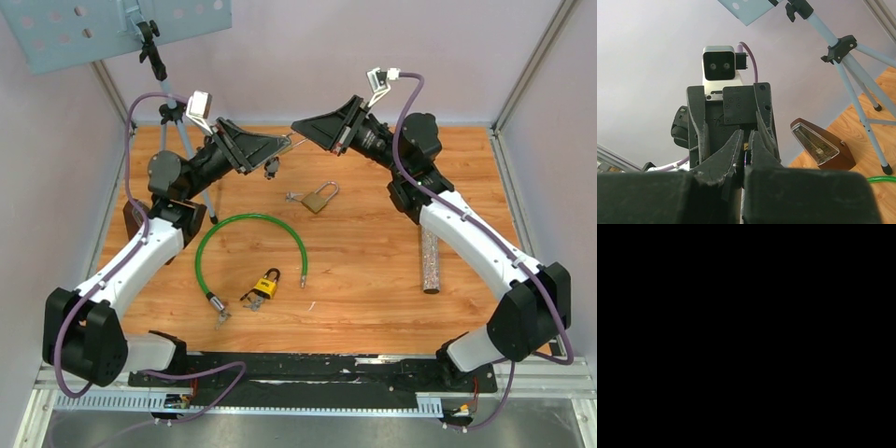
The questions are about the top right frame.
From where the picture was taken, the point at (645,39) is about 642 mm away.
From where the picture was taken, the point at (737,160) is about 92 mm away.
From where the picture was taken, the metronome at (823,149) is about 556 mm away.
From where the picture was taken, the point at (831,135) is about 594 mm away.
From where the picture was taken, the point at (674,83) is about 701 mm away.
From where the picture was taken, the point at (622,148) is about 775 mm away.
